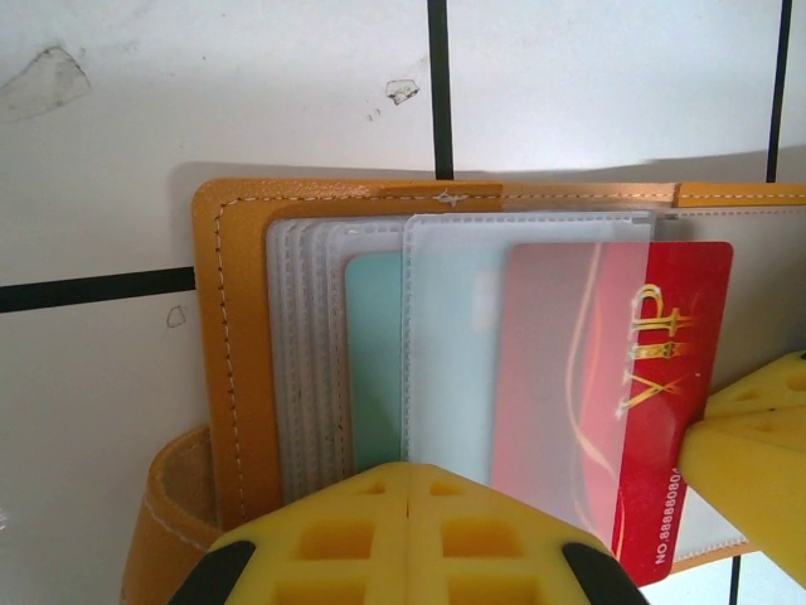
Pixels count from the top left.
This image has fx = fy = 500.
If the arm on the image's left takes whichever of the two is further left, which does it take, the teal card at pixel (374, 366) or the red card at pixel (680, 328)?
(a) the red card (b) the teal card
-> b
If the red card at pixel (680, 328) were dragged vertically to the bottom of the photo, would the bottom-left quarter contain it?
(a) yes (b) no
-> b
